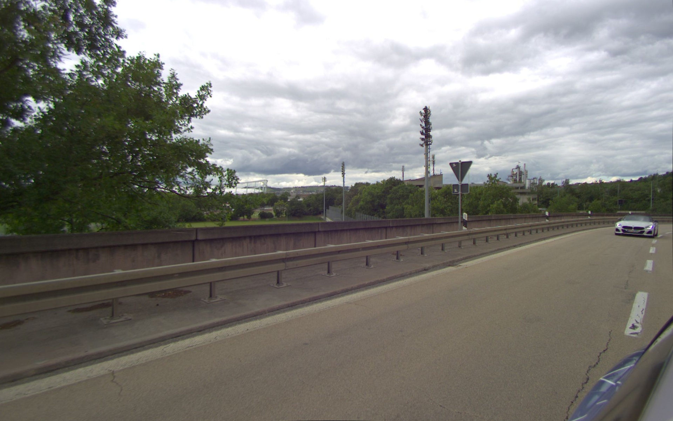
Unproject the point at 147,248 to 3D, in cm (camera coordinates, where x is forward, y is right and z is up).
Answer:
(567, -301, -66)

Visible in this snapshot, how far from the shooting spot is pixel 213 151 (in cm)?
666

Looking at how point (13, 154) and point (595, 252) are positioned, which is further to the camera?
point (595, 252)

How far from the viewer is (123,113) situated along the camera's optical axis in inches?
278

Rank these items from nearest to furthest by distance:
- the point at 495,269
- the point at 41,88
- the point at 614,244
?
the point at 41,88 < the point at 495,269 < the point at 614,244

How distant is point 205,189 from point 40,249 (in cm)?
368

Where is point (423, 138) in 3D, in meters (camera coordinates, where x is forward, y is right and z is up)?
(45.25, 11.94, 8.58)

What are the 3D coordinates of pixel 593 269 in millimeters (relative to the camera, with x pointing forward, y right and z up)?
(8529, 6419, -1494)

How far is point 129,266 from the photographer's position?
5.47 m

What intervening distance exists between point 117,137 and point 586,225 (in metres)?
32.5

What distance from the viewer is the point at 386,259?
920 centimetres

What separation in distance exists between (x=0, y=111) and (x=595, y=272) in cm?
1453

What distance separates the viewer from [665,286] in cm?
674

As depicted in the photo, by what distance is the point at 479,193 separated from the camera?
46134 millimetres

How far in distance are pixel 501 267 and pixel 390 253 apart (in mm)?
2940

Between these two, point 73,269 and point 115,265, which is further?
point 115,265

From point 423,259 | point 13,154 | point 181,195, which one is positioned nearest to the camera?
point 13,154

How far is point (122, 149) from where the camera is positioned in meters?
6.36

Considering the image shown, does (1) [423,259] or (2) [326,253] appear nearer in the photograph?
(2) [326,253]

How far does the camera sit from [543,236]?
667 inches

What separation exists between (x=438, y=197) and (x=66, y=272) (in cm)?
4922

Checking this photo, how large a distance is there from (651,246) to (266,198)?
16011 mm

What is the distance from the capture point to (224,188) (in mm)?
8150
